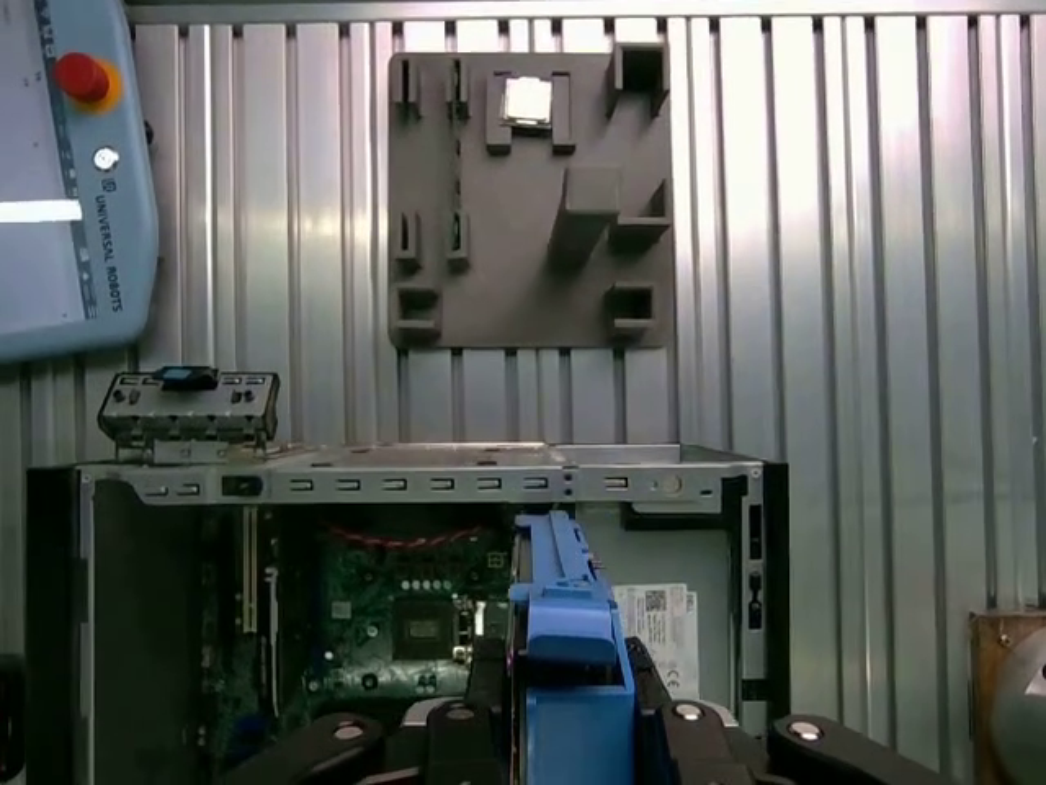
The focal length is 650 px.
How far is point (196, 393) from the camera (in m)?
0.345
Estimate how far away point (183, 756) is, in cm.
43.1
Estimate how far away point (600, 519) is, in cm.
32.0
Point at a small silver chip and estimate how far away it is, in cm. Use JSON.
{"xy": [528, 94], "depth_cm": 45.9}
